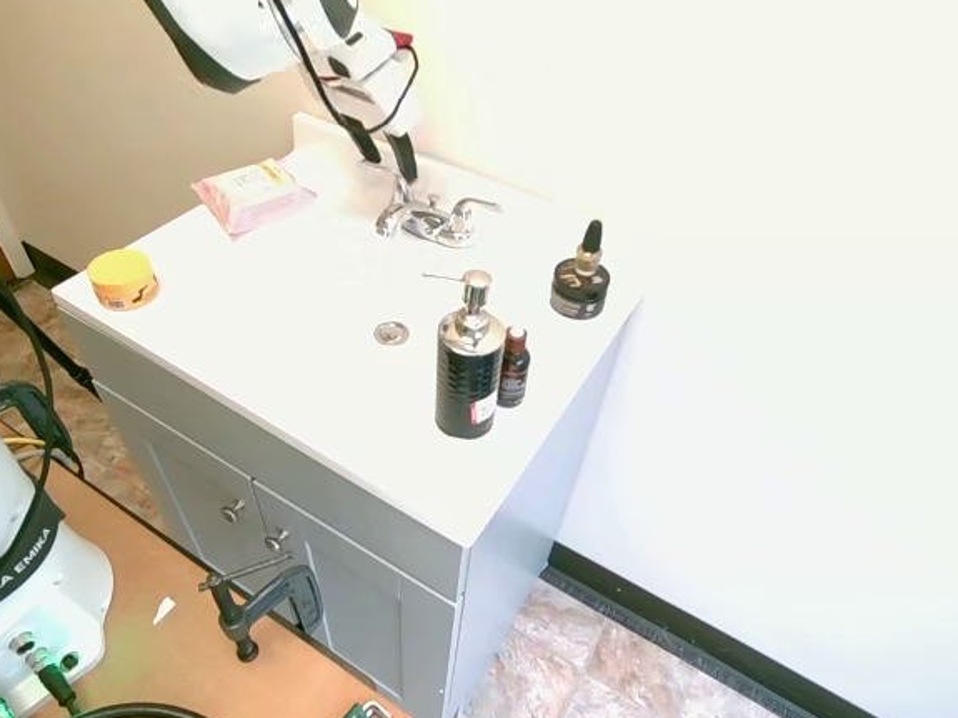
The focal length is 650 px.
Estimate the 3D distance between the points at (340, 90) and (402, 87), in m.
0.106
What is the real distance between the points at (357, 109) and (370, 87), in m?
0.088
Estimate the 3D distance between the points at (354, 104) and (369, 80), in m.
0.086
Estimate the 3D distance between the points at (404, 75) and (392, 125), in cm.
5.6
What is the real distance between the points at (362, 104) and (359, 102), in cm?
0.7
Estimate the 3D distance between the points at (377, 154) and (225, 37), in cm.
32.4
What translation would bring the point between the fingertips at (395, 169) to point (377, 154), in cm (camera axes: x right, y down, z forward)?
-2.7, -2.7, 1.8
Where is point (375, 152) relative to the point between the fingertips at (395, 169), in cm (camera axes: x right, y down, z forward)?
-2.9, -2.8, 1.5
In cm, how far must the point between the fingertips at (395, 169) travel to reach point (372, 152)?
4.4
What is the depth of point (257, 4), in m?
0.605
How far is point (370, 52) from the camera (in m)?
0.706
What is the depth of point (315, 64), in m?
0.742
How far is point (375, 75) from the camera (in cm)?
72.2
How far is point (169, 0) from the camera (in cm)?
56.7
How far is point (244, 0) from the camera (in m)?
0.606
